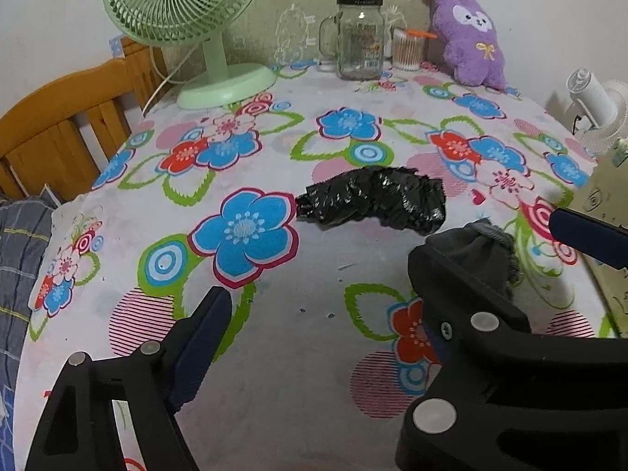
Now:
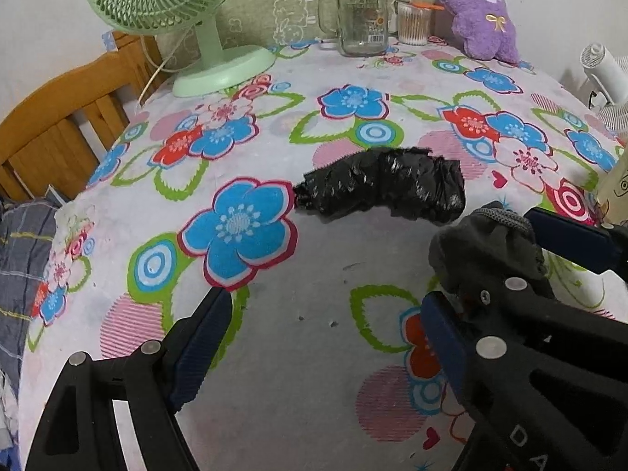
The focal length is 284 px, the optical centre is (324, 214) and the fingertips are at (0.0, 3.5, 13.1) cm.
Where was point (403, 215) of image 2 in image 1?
[391, 225]
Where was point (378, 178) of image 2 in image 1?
[371, 192]
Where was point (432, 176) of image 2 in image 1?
[417, 192]
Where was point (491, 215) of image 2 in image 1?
[475, 228]
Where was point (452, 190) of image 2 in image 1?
[434, 205]
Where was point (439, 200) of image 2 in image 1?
[423, 212]
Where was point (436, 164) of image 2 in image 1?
[421, 182]
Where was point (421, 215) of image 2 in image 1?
[407, 225]
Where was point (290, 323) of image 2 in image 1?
[292, 315]
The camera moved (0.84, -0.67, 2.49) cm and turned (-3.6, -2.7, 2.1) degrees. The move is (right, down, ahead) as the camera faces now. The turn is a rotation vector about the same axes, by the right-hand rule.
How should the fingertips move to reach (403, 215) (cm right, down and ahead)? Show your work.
Same point in image 1: (391, 225)
Lens distortion: too large to triangulate
Depth by eye ≈ 17.5 cm
Right of the camera = (x - centre x) * depth / focal length = (403 - 324) * 17.5 / 284 = 4.9 cm
Down from the camera = (y - centre y) * depth / focal length = (215 - 214) * 17.5 / 284 = 0.1 cm
From the fingertips = (right, down, depth) - fingertips = (4.9, 0.1, 17.5) - (0.0, 3.5, 13.1) = (4.9, -3.4, 4.4) cm
Would the fingertips close on that exact spot? no
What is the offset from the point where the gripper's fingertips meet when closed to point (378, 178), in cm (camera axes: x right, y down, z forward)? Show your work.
Same point in image 1: (371, 192)
Lens distortion: small
Corrected for the turn = (371, 192) rotated by (3.6, 2.7, -2.1) degrees = (384, 172)
Shift in x = 384 - 378 = 6 px, too small to triangulate
Depth by eye ≈ 15.3 cm
Right of the camera = (x - centre x) * depth / focal length = (378 - 324) * 15.3 / 284 = 2.9 cm
Down from the camera = (y - centre y) * depth / focal length = (178 - 214) * 15.3 / 284 = -1.9 cm
From the fingertips = (right, down, depth) - fingertips = (2.9, -1.9, 15.3) - (0.0, 3.5, 13.1) = (2.9, -5.4, 2.2) cm
Would the fingertips close on that exact spot? no
